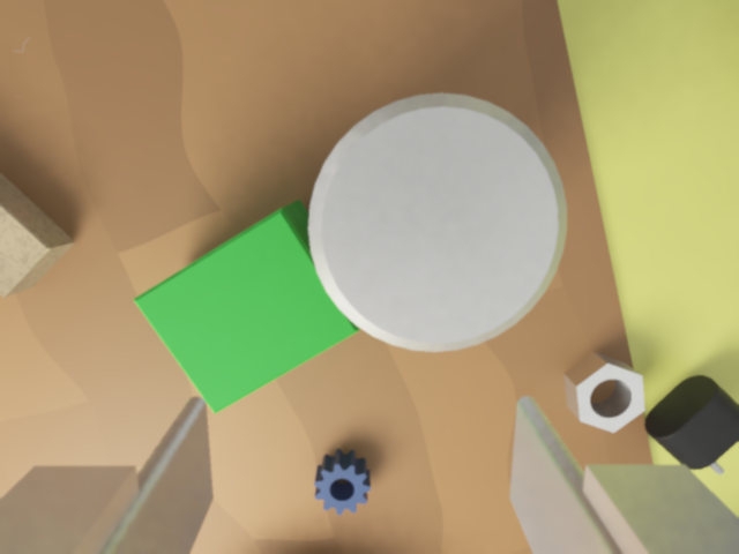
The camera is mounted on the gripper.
Q1. Which is closer: the gear at pixel (342,491), the spot at (315,304)? Reply in plain English.
A1. Pretty sure it's the spot at (315,304).

Q2. Estimate the true distance between the block at pixel (247,309) and the gear at pixel (342,491). Reply in plain English.
A2. 0.129 m

Q3. What's the z-distance of the block at pixel (247,309) from the camera? Reply in plain English.
A3. I'd say 0.202 m.

Q4. is the can at pixel (438,222) behind the nut at pixel (612,406) depth-wise
A4. No.

Q5. Camera-to-charger at pixel (695,423) range? Reply in plain English.
A5. It's roughly 0.251 m from the lens.

Q6. Is the spot at (420,389) less than 0.5 m out from the lens?
A6. Yes.

